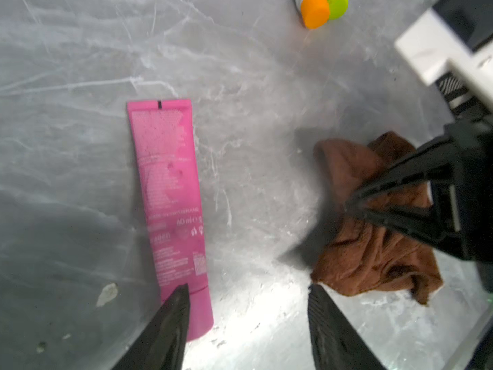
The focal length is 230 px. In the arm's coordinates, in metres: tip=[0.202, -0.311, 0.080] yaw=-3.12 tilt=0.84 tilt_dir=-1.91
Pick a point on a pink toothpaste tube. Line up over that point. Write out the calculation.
Pink toothpaste tube: at (169, 187)
Where the gripper would land: (216, 273)
Error right in the image ≈ -0.038 m
Error up in the image ≈ 0.053 m
Image right, in the arm's axes = (cos(yaw), sin(yaw)) = (cos(-3.12), sin(-3.12)) = (-1.000, -0.022)
Image up, in the arm's axes = (-sin(yaw), cos(yaw)) = (0.022, -1.000)
Move = error right * image right + error up * image up = -0.038 * (-1.000, -0.022) + 0.053 * (0.022, -1.000) = (0.039, -0.052) m
New position = tip + move = (0.202, -0.311) + (0.039, -0.052) = (0.241, -0.363) m
Length of the move = sqrt(0.039^2 + (-0.052)^2) = 0.065 m
Lined up already (within 0.02 m)? 0.065 >= 0.02, so no
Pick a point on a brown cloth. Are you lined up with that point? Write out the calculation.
Brown cloth: at (376, 255)
Where the gripper would land: (216, 273)
Error right in the image ≈ 0.119 m
Error up in the image ≈ 0.009 m
Image right, in the arm's axes = (cos(yaw), sin(yaw)) = (cos(-3.12), sin(-3.12)) = (-1.000, -0.022)
Image up, in the arm's axes = (-sin(yaw), cos(yaw)) = (0.022, -1.000)
Move = error right * image right + error up * image up = 0.119 * (-1.000, -0.022) + 0.009 * (0.022, -1.000) = (-0.119, -0.012) m
New position = tip + move = (0.202, -0.311) + (-0.119, -0.012) = (0.083, -0.323) m
Length of the move = sqrt((-0.119)^2 + (-0.012)^2) = 0.120 m
Lined up (within 0.02 m)? 0.120 >= 0.02, so no
